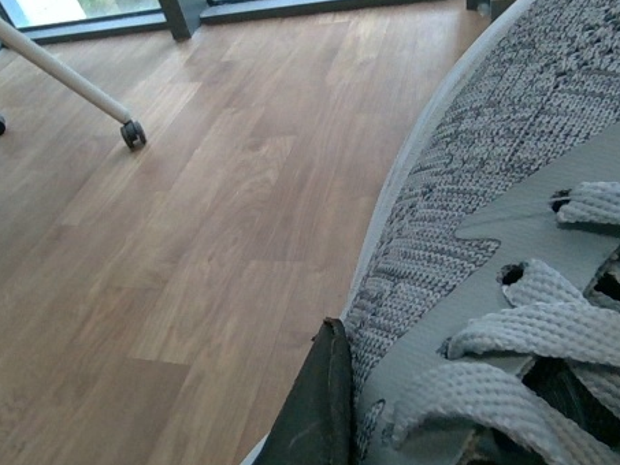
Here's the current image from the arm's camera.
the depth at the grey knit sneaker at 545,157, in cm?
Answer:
8.8 cm
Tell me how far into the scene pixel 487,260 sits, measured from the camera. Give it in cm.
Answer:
8.1 cm
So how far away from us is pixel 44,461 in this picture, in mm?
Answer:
666 mm
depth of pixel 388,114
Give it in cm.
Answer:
106.3 cm
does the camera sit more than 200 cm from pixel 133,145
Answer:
no
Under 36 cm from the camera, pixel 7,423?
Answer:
no
